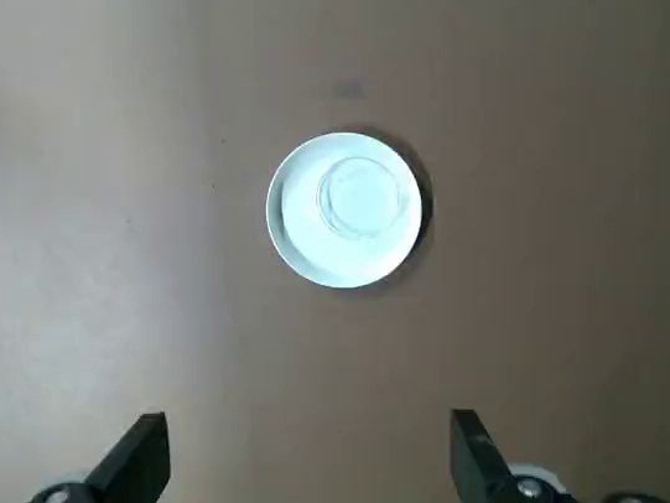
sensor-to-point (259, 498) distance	0.65 metres
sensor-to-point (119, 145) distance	0.58 metres
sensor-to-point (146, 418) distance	0.13 metres
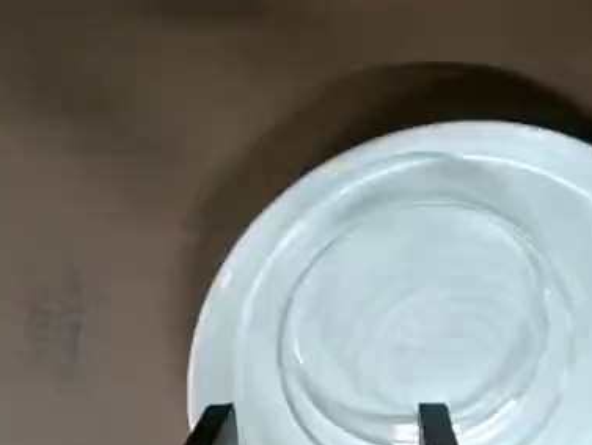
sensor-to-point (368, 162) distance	0.19 metres
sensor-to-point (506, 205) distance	0.20 metres
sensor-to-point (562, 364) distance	0.21 metres
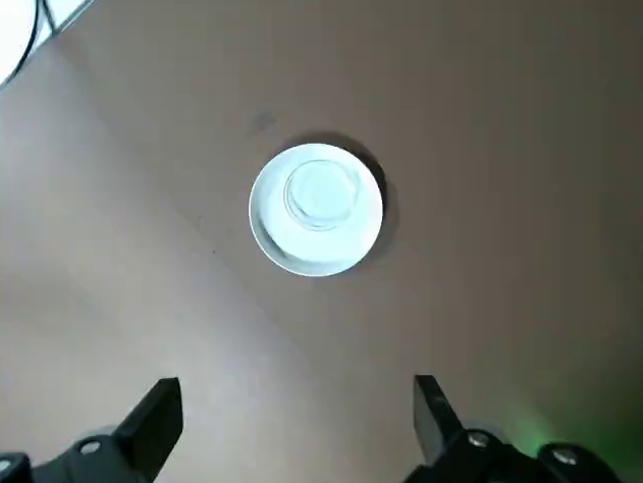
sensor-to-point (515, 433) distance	0.62 metres
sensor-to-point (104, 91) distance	0.54 metres
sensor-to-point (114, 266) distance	0.59 metres
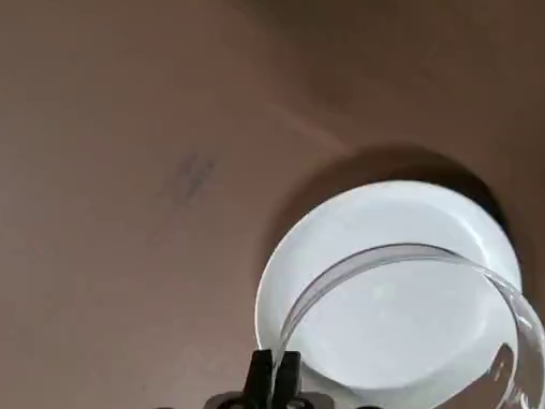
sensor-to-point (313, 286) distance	0.21 metres
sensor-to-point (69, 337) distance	0.29 metres
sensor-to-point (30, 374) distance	0.30 metres
